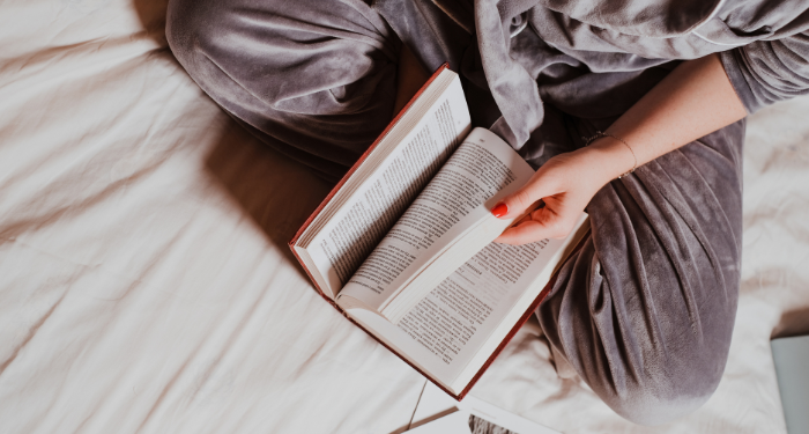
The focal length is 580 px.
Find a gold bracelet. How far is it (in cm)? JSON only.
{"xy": [618, 139], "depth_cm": 56.8}
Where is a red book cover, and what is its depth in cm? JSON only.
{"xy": [340, 309], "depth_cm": 58.3}
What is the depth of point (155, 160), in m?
0.598
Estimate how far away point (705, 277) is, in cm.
58.6
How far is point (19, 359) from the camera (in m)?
0.520
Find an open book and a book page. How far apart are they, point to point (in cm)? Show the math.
Open book: pixel (431, 240), depth ≈ 50.5 cm
Book page: pixel (466, 307), depth ≈ 53.3 cm
Offset across the image ≈ 7.1 cm
Depth offset = 53.3 − 50.5 = 2.8 cm
Distance = √(offset across the image² + depth offset²) = √(7.1² + 2.8²) = 7.6 cm
